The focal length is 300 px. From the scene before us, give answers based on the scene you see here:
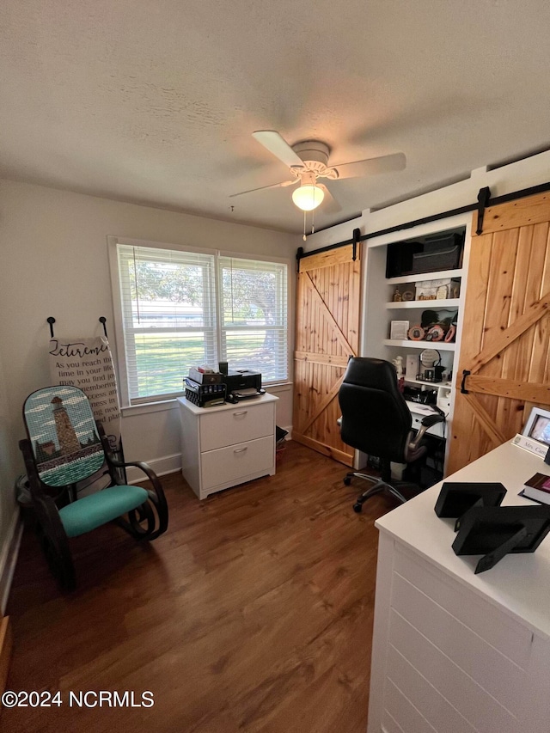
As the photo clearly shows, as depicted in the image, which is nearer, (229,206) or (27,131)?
(27,131)

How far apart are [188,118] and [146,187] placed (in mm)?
981

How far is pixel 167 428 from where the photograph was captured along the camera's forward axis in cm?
288

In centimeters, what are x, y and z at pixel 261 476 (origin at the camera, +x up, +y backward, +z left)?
(-103, -280, 13)

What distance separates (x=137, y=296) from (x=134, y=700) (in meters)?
2.49

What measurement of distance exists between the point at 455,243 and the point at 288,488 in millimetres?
2396

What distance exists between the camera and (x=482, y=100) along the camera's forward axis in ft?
4.24

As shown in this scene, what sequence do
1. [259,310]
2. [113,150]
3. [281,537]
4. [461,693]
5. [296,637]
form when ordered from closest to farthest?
[461,693]
[296,637]
[113,150]
[281,537]
[259,310]

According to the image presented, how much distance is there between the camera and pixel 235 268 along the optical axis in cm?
307

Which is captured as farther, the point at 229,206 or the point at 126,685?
the point at 229,206

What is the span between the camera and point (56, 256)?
89.3 inches

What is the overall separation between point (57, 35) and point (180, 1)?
18.2 inches

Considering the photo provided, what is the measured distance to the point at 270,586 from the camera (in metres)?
1.67

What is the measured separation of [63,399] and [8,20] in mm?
1882

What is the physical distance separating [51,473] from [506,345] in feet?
9.88

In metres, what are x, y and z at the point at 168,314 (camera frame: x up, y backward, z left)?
(0.49, -2.76, 0.99)

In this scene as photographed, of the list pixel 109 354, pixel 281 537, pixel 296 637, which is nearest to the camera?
pixel 296 637

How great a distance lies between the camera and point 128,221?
252cm

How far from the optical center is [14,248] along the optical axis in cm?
212

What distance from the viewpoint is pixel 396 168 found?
4.82 ft

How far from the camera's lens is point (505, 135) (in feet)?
5.08

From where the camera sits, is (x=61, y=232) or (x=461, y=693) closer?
(x=461, y=693)

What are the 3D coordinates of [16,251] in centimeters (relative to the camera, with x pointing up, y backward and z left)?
(82, -213, 185)
